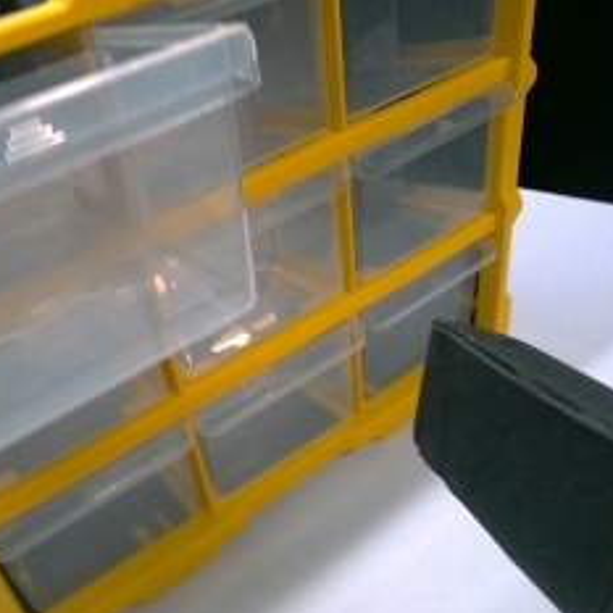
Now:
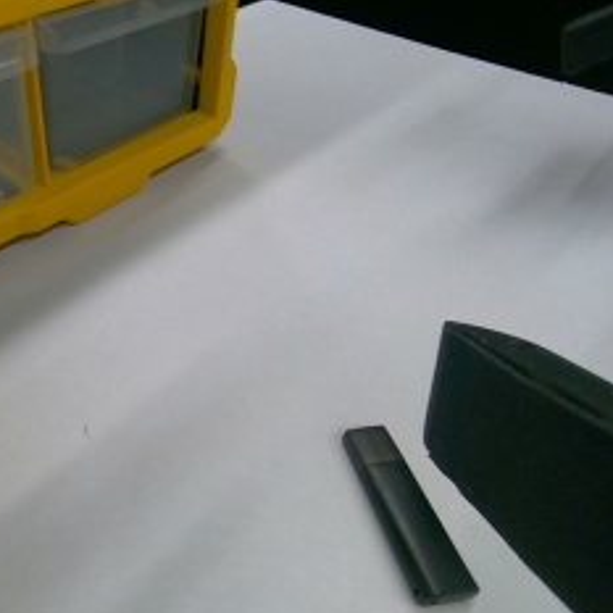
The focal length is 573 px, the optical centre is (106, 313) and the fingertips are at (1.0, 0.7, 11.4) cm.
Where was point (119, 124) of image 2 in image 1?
[412, 356]
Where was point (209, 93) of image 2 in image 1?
[485, 316]
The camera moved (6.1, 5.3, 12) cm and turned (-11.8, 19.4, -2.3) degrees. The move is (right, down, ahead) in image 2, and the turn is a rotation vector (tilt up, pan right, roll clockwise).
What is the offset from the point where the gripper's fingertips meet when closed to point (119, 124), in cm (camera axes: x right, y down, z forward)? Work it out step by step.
Match in image 1: (412, 356)
Lens distortion: small
With the camera's turn undone = (412, 356) rotated by (11.8, -19.4, 2.3) degrees = (194, 246)
Disparity in y = 246 - 124 = 122 px
Pixels from centre = 246 - 313 = -67 px
Depth = (focal length * move down - pixels from centre * move ahead) / disparity = (573 * 5.3 - (-67) * 12) / 122 = (3036.9 - (-804)) / 122 = 3840.9 / 122 = 31.5 cm
Right of the camera = (x - centre x) * depth / focal length = (119 - 106) * 31.5 / 573 = 0.7 cm
Down from the camera = (y - centre y) * depth / focal length = (124 - 313) * 31.5 / 573 = -10.4 cm
From the fingertips = (right, down, depth) - fingertips = (0.7, -10.4, 31.5) - (1.0, 0.7, 11.4) = (-0.3, -11.1, 20.1) cm
Would closing now pinch that exact spot? no
